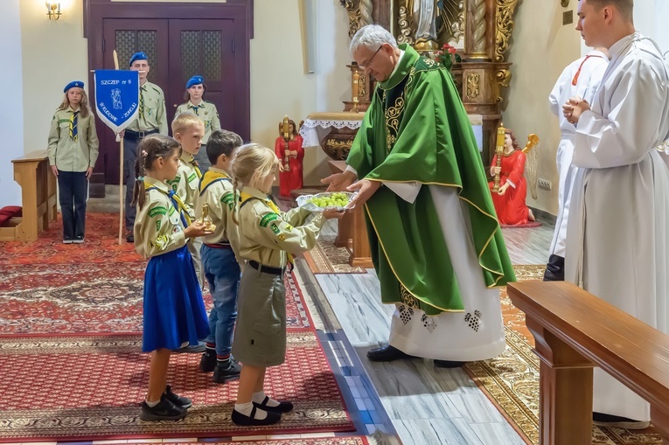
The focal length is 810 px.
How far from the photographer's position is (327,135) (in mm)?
10305

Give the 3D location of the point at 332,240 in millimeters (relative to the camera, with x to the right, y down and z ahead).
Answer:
(-17, 178, 7859)

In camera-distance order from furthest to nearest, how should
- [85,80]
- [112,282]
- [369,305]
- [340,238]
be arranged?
[85,80] > [340,238] > [112,282] > [369,305]

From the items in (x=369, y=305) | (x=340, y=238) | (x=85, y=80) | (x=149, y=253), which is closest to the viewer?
(x=149, y=253)

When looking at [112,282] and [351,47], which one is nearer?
[351,47]

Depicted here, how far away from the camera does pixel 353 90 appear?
10.4 meters

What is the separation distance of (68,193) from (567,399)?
7.06m

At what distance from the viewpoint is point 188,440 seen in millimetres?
3318

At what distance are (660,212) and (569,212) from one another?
15.3 inches

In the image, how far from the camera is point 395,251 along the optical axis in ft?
12.5

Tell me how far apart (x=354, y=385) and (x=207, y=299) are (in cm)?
206

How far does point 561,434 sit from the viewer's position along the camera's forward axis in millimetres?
1903

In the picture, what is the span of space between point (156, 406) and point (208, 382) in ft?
1.73

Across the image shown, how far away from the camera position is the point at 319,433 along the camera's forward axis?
3402 mm

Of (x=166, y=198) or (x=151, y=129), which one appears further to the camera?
(x=151, y=129)

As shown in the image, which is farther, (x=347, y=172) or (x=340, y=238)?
(x=340, y=238)

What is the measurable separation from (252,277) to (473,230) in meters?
1.13

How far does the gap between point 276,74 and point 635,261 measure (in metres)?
8.57

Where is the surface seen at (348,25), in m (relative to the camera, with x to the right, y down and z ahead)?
(0.19, -2.68, 11.03)

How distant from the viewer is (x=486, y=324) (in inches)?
154

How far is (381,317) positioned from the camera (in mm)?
4941

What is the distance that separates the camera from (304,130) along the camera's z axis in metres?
9.93

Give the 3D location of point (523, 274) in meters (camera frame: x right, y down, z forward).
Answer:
(1.48, 0.40, 6.36)
